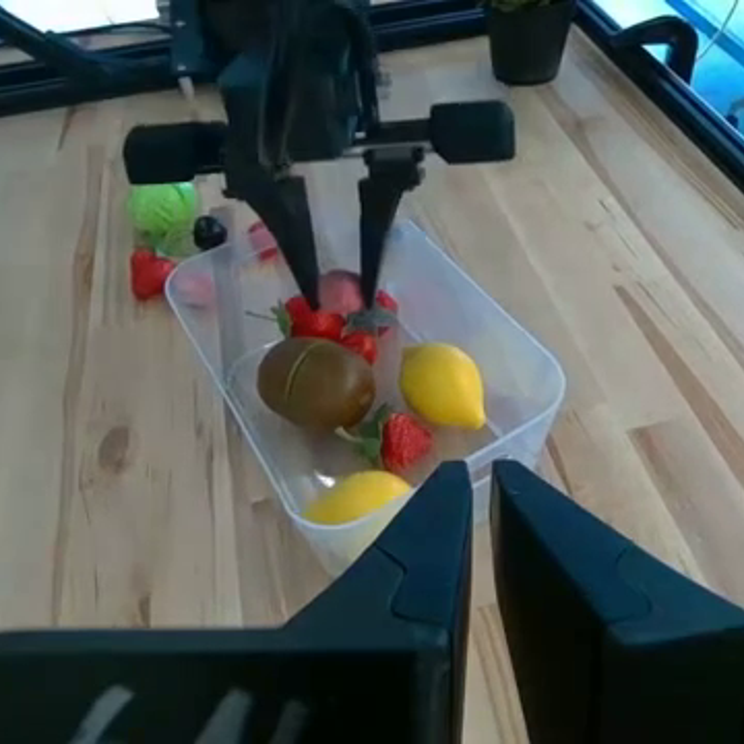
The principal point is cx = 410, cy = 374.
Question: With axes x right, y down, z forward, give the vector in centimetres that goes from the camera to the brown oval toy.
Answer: [-5.6, 0.4, 35.5]

